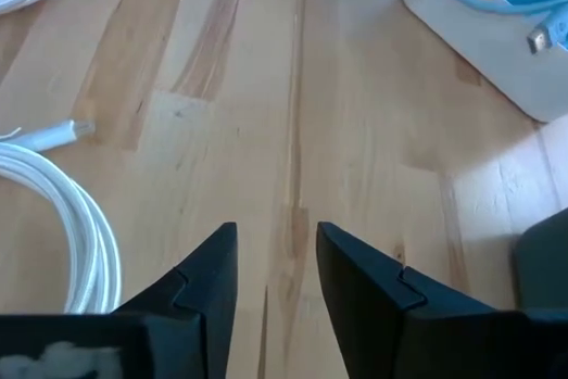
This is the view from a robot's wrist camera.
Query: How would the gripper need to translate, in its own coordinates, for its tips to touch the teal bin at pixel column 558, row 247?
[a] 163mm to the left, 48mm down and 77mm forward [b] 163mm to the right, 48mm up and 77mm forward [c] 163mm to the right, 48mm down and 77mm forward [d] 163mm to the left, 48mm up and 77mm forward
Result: c
